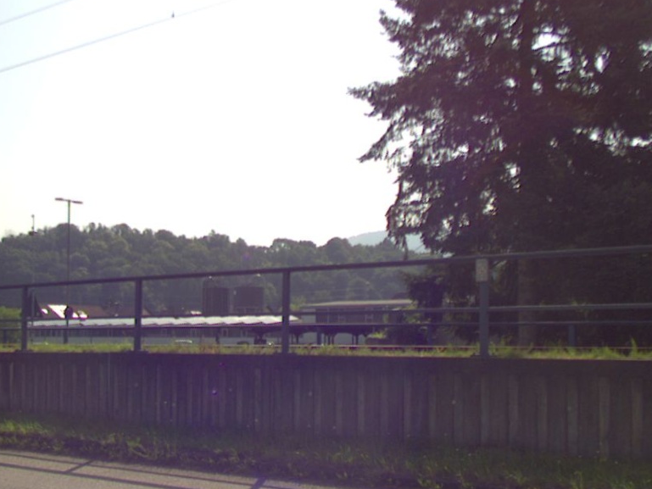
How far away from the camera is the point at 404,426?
8690mm

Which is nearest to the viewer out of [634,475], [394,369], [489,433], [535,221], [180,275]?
[634,475]

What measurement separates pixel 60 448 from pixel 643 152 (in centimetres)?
2161

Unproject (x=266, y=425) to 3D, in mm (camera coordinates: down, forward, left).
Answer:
(2002, 9503, 679)

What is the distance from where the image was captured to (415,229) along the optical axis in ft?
79.0

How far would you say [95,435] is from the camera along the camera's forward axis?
9.85 metres

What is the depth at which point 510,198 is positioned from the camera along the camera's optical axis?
23.8m

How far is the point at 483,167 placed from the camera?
24.5 meters

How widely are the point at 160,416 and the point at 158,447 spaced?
1.16m

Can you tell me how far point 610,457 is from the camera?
766 cm

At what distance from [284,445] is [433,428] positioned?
1573 millimetres

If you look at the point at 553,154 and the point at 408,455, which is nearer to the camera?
the point at 408,455

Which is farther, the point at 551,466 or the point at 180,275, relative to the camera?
the point at 180,275

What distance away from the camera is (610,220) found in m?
22.6

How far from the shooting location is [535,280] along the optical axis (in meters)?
24.1

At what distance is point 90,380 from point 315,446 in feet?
12.7

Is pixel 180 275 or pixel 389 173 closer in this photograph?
pixel 180 275

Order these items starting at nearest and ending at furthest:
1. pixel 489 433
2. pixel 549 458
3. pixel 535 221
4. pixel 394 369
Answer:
pixel 549 458
pixel 489 433
pixel 394 369
pixel 535 221

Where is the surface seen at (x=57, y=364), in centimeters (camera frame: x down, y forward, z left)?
(162, 1139, 376)

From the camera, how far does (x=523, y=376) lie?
8148mm

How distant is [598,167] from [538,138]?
219 cm

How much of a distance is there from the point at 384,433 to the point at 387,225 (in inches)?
738

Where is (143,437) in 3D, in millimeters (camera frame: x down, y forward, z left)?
(2213, 9686, 2154)
